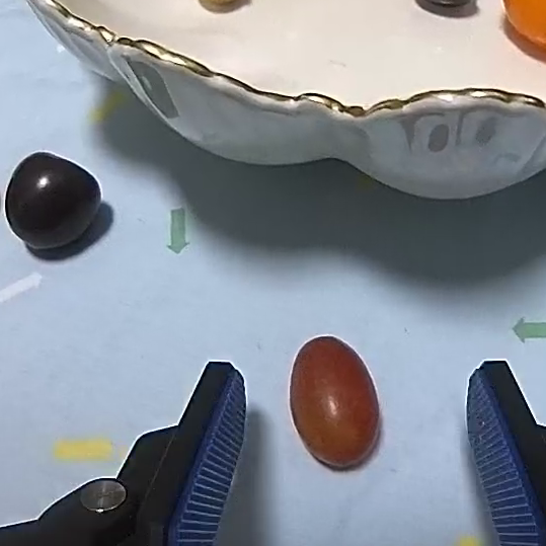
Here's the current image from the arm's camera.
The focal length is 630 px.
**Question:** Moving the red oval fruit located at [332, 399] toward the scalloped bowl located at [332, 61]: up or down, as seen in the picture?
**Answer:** up

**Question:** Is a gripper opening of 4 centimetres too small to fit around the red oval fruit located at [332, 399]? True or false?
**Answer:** false

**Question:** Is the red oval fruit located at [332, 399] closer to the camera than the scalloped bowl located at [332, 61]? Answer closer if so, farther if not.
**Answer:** closer

